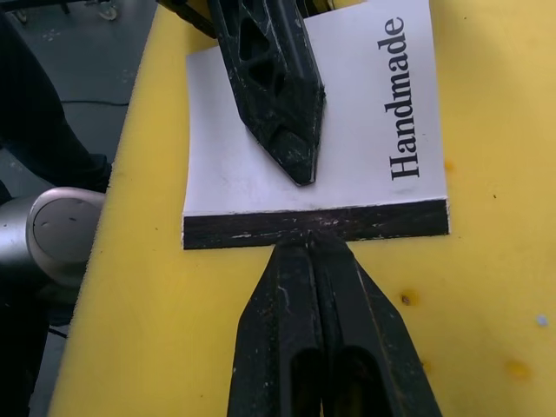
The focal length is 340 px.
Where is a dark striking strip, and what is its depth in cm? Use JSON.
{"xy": [421, 217], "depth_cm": 9.6}
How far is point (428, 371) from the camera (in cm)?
8.6
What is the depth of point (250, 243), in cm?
10.6
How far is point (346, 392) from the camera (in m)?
0.060
